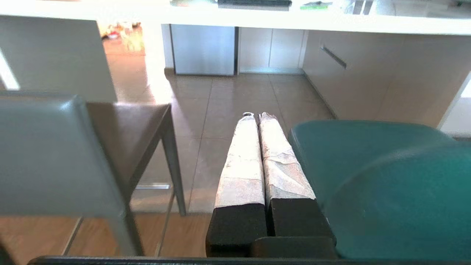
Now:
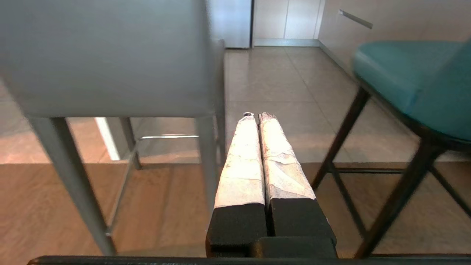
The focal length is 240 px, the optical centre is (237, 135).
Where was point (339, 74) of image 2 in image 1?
[320, 107]
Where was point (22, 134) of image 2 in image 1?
out of view
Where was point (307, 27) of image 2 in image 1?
[291, 56]
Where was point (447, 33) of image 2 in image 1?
[407, 89]
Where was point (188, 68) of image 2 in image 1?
[85, 184]
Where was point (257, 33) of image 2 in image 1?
[242, 61]
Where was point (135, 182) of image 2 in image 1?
[91, 233]
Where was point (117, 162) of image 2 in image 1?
hidden
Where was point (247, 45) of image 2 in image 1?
[232, 73]
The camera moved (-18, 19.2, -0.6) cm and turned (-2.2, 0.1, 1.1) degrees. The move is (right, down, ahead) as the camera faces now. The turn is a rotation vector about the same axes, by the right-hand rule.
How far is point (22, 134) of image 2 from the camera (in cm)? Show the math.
Same point in image 1: out of view, so can't triangulate
Depth: about 128.8 cm
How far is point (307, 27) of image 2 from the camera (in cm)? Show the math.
Same point in image 1: (291, 56)
Lens distortion: small
Without the rotation = (291, 56) rotated by (2.2, -0.1, -1.1) degrees = (290, 45)
Shift in y = 45 - 27 = 18 px
Pixels from centre = 45 - 135 = -90 px
Depth = (focal length * move down - pixels from centre * move ahead) / shift = (240 * 19.2 - (-90) * (-0.6)) / 18 = (4608 - 54) / 18 = 4554 / 18 = 253.0 cm
